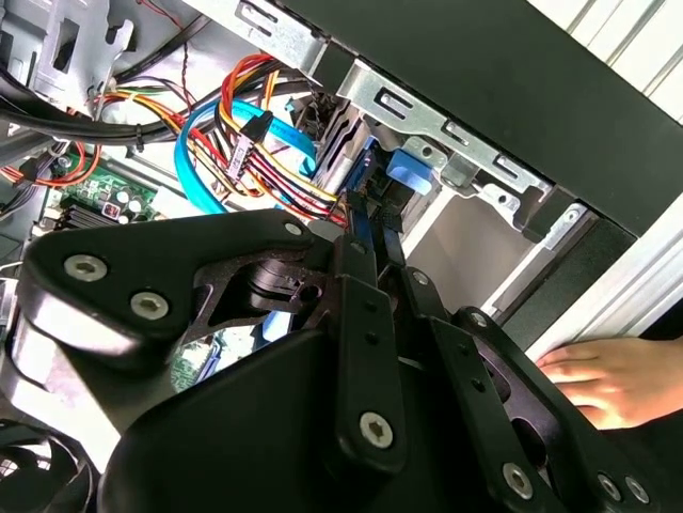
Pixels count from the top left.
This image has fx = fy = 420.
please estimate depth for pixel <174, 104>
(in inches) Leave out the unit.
10.6
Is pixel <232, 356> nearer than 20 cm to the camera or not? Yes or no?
no
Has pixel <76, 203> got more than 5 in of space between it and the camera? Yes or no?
yes
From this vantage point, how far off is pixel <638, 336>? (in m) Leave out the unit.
0.409
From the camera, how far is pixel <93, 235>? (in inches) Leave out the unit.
3.0
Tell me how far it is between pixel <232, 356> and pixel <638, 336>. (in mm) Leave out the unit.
390
